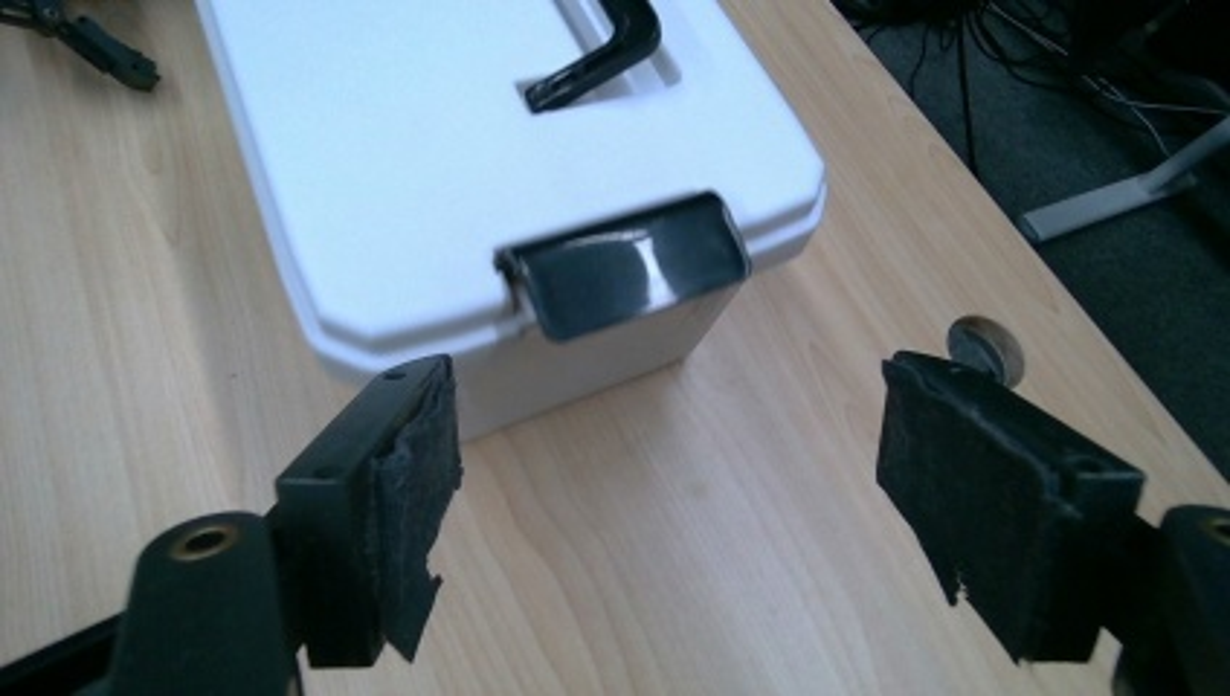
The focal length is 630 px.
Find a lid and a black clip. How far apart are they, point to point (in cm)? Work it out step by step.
Lid: pixel (419, 143), depth: about 20.2 cm
Black clip: pixel (625, 265), depth: about 18.7 cm
Difference in the image plane: about 7.8 cm
Depth difference = 20.2 - 18.7 = 1.5 cm
Total distance = sqrt(difference in the image plane^2 + depth difference^2) = sqrt(7.8^2 + 1.5^2) = 7.9 cm
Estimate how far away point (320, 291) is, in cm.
17.7
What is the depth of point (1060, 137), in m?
1.331
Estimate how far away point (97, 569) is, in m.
0.256
